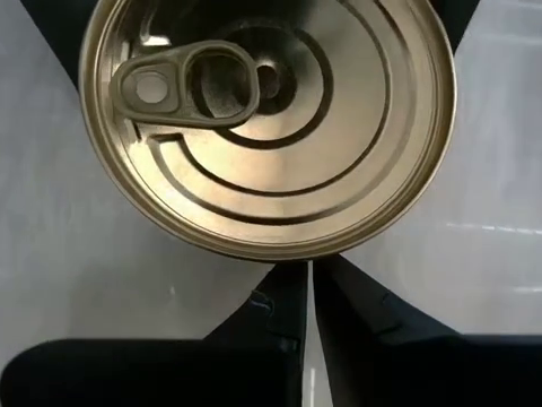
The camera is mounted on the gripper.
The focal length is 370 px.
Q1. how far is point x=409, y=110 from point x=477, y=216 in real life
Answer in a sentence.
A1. Point x=477, y=216 and point x=409, y=110 sit about 0.078 m from each other.

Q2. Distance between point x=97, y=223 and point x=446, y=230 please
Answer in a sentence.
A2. The vector from point x=97, y=223 to point x=446, y=230 has a length of 0.129 m.

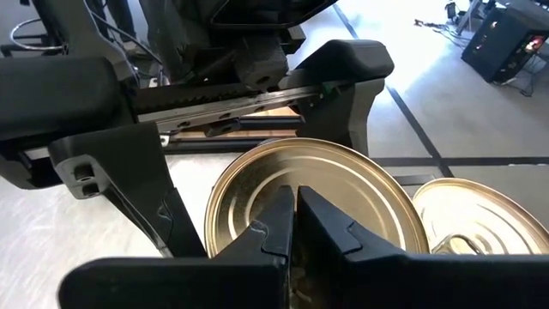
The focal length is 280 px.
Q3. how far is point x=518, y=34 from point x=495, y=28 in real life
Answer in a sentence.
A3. Point x=495, y=28 and point x=518, y=34 sit about 0.261 m from each other.

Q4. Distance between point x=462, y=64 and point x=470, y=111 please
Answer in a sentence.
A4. The vector from point x=462, y=64 to point x=470, y=111 has a length of 0.884 m.

